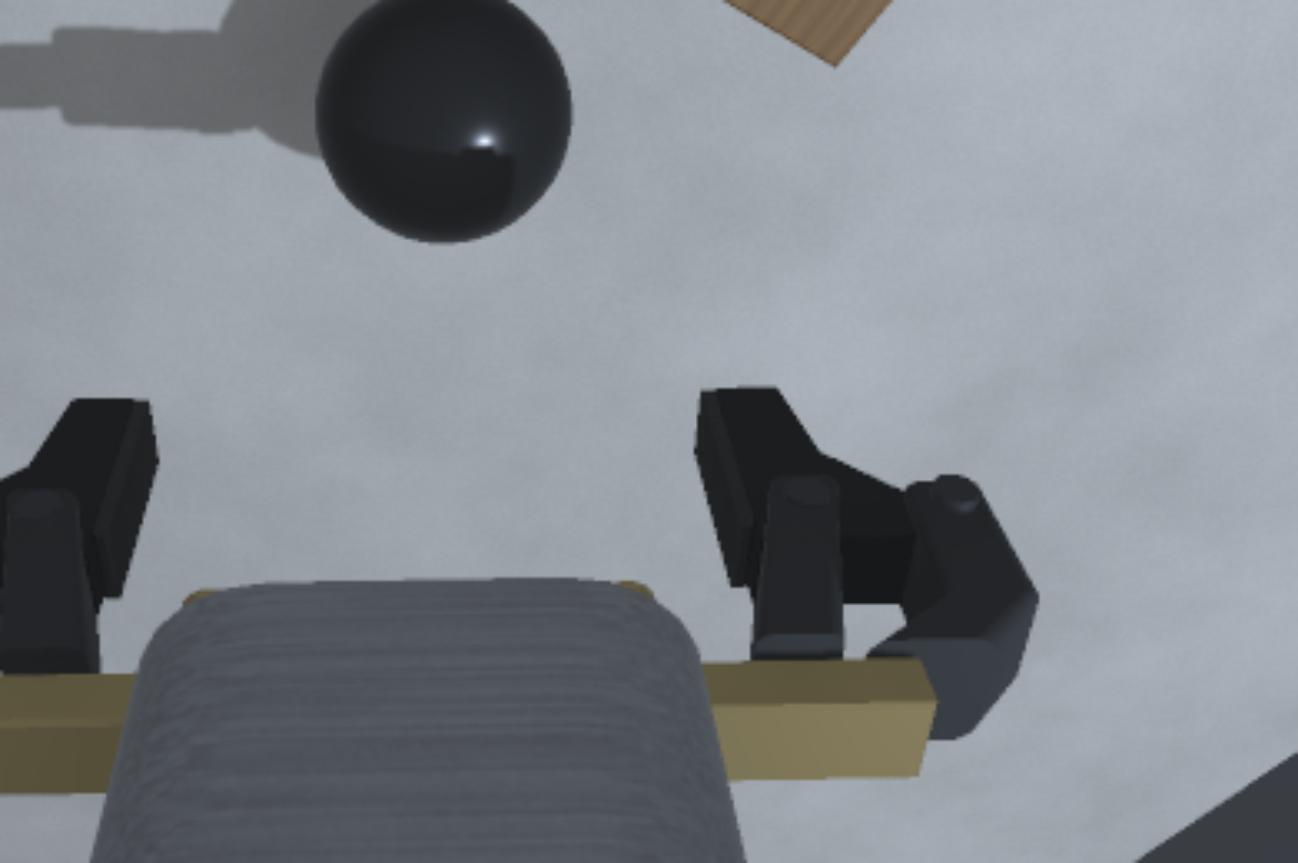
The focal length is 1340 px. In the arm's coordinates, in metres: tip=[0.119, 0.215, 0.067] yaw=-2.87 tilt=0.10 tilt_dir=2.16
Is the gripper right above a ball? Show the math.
Ball: pixel (443, 114)
Spot straight below the gripper: (417, 212)
Offset right in the image ≈ 0.004 m
Offset up in the image ≈ 0.015 m
Image right, in the arm's axes = (cos(yaw), sin(yaw)) = (cos(-2.87), sin(-2.87)) = (-0.963, -0.268)
Image up, in the arm's axes = (-sin(yaw), cos(yaw)) = (0.268, -0.963)
Move = offset right × image right + offset up × image up = 0.004 × (-0.963, -0.268) + 0.015 × (0.268, -0.963) = (0.000, -0.016) m
Target = tip + move = (0.119, 0.215) + (0.000, -0.016) = (0.119, 0.199) m
Length of the move = √(0.000² + (-0.016)²) = 0.016 m
Lined up (within 0.02 m)? 0.016 < 0.02, so yes
